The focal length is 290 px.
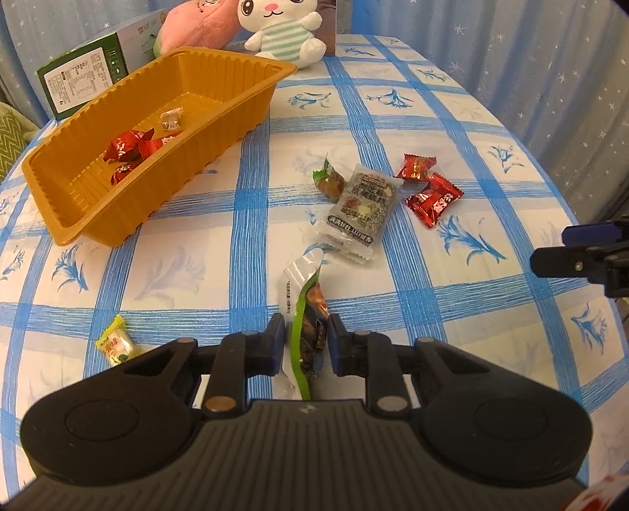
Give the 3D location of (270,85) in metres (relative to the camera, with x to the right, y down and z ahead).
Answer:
(-0.034, -0.151, 0.242)

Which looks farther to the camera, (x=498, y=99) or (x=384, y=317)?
(x=498, y=99)

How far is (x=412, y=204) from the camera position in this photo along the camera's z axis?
23.8cm

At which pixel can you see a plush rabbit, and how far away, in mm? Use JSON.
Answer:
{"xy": [285, 34], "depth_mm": 342}

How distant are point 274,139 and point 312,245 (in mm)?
140

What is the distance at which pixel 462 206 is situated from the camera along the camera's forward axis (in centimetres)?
24.1

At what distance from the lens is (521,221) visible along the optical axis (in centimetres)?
23.2

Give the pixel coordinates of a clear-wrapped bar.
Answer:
(359, 208)

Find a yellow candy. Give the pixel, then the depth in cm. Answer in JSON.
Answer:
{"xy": [116, 346], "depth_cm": 16.2}

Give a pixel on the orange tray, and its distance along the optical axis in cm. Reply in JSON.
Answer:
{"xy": [219, 130], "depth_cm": 24.3}

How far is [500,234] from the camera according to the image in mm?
223

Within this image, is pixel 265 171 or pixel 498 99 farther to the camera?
pixel 498 99

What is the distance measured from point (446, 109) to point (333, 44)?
24.0cm

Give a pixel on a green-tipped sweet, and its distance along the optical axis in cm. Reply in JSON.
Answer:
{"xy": [327, 178], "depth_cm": 23.0}

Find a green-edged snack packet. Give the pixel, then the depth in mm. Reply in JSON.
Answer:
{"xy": [308, 333], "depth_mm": 142}

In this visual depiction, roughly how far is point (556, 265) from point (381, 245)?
0.130 m

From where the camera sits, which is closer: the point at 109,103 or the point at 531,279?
the point at 531,279

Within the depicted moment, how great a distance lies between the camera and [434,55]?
1.857 ft

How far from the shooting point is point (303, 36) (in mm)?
347

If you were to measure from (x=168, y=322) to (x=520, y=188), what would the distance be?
0.362m

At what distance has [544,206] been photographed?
0.797 feet

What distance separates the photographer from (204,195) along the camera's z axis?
0.825 ft

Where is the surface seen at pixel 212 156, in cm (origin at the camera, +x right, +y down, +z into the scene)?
(-9.2, -9.0, 26.6)
